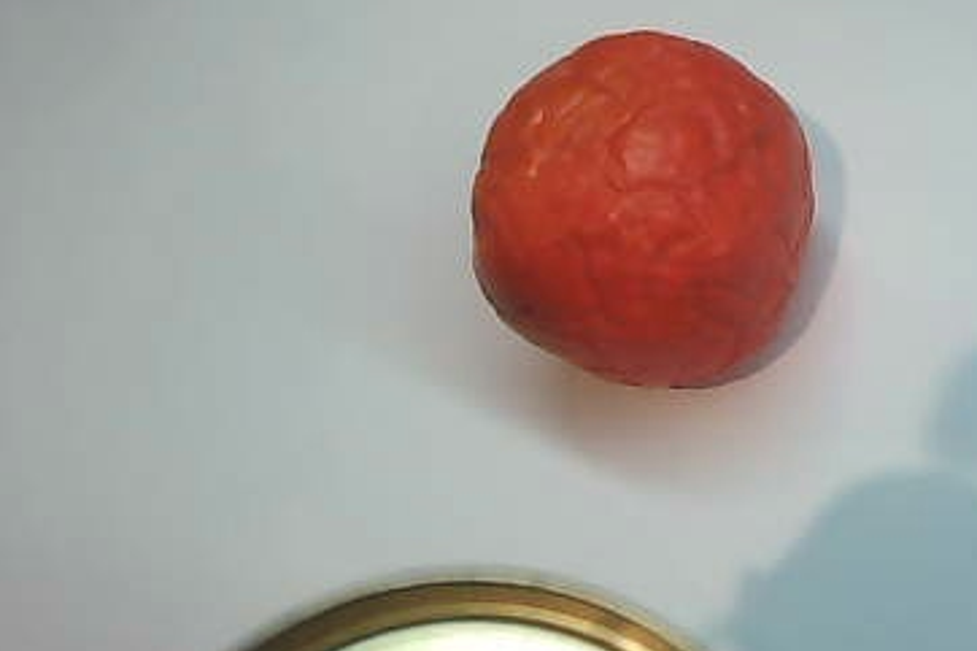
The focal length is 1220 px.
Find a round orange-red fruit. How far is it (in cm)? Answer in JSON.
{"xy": [646, 203], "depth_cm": 23.0}
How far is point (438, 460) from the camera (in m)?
0.308
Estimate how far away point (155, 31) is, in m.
0.400
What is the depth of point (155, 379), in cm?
35.3
